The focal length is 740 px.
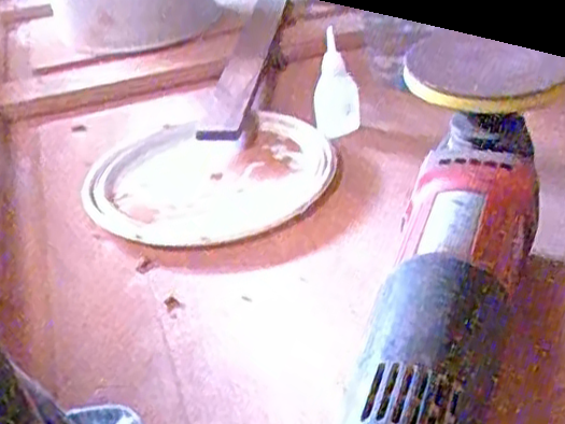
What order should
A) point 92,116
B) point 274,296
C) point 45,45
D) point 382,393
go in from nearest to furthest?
point 382,393
point 274,296
point 92,116
point 45,45

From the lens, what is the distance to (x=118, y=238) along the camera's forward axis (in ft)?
1.58

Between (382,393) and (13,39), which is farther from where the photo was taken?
(13,39)

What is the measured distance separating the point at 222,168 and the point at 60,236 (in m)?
0.12

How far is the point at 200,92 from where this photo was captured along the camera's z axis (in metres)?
0.65

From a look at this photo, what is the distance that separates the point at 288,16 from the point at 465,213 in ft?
1.33

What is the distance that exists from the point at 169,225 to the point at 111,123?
18.4 cm

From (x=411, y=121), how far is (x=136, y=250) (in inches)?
8.08

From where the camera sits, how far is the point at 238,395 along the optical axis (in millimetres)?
366

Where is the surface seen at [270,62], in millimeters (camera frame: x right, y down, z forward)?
(-11, -145, 725)

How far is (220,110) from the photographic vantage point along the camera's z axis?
0.60 m

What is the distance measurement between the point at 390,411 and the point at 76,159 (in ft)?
1.28

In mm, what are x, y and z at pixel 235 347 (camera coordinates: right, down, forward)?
(-25, 71, 393)

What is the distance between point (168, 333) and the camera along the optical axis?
0.41 m

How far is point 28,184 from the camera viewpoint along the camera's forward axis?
57.0 centimetres

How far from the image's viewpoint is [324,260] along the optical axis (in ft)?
1.49

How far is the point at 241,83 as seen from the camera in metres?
0.64

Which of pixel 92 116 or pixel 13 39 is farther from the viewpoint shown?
pixel 13 39

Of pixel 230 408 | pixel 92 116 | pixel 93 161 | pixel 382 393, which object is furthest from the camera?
pixel 92 116

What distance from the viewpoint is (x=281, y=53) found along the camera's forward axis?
2.347 feet

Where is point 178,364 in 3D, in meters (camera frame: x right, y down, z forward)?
(-0.054, 0.079, 0.385)

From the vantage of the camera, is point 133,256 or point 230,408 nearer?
point 230,408

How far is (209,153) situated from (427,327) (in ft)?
0.95
